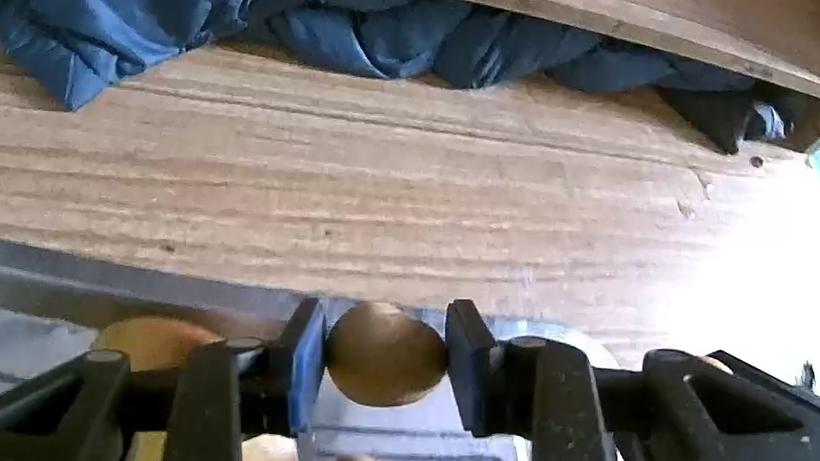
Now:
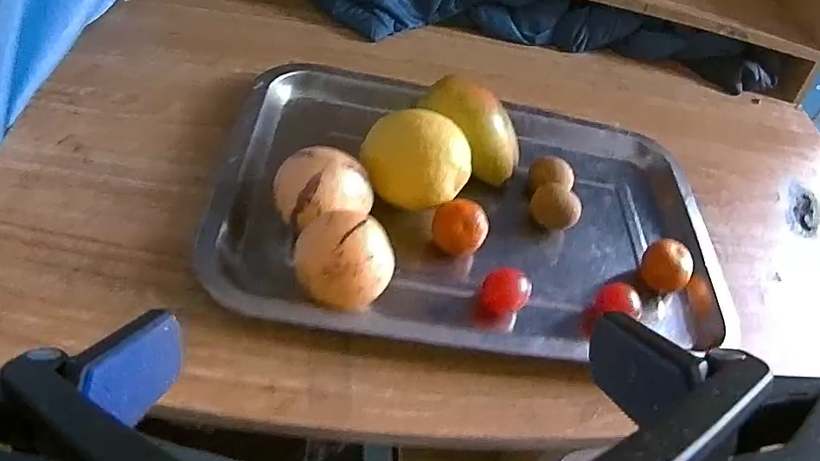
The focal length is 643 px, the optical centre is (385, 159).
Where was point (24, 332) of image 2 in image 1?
out of view
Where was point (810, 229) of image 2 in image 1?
hidden
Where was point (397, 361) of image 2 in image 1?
out of view
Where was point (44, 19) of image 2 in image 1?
out of view
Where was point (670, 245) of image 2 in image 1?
out of view
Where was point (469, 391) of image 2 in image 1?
out of view
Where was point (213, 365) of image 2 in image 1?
out of view
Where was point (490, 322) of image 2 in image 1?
out of view
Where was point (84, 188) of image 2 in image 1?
out of view
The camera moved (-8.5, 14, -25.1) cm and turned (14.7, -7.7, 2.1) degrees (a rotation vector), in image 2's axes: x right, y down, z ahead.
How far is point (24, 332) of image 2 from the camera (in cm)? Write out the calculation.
Same point in image 1: out of view, so can't triangulate
Estimated depth ≈ 25.8 cm
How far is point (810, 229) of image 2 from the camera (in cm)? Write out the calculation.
Same point in image 1: hidden, so can't triangulate
Estimated depth ≈ 43.7 cm
